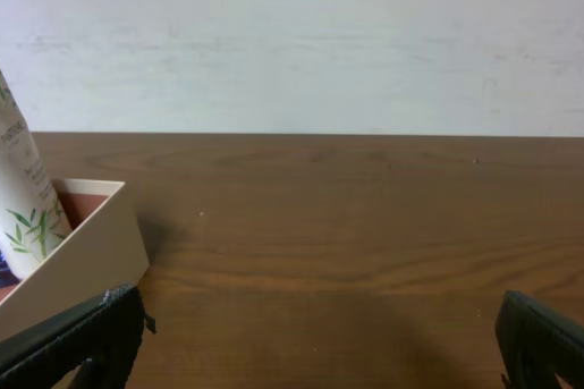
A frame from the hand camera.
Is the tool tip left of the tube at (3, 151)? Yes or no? No
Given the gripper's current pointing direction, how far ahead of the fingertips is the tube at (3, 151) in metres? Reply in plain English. Looks like 0.164 meters.
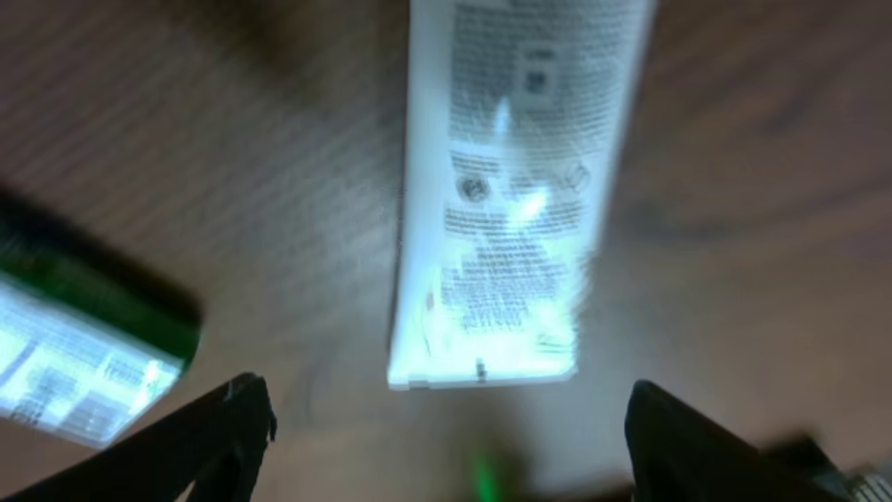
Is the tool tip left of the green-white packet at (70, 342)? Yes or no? No
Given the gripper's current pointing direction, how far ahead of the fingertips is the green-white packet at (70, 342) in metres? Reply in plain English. Looks like 0.040 meters.
